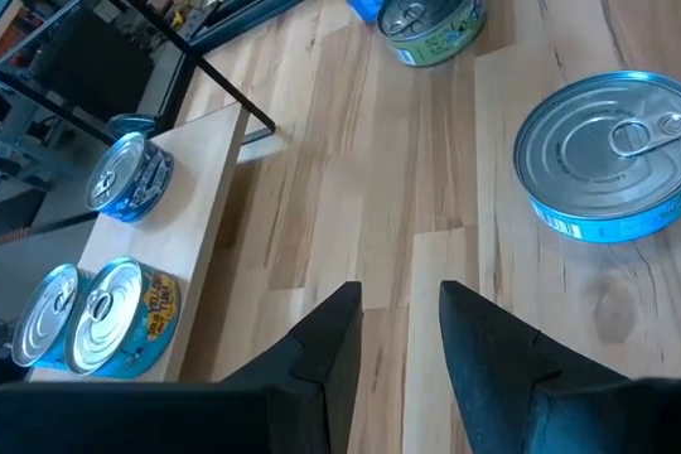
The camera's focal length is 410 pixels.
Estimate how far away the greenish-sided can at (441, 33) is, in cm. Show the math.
True size ≈ 7.5 cm
Opposite edges: (382, 33), (477, 33)
Size in the image = 477 − 382 = 95 px
Distance from the camera = focal length × true size ÷ size in the image = 410 × 7.5 ÷ 95 = 32.4 cm
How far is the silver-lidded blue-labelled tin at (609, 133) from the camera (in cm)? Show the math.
True size ≈ 8.7 cm
Opposite edges: (591, 77), (643, 235)
Size in the image = √((643 − 591)² + (235 − 77)²) = 166 px
Distance from the camera = focal length × true size ÷ size in the image = 410 × 8.7 ÷ 166 = 21.5 cm
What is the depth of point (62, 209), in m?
2.995
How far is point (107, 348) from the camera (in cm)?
27.3
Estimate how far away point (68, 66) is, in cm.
275.9
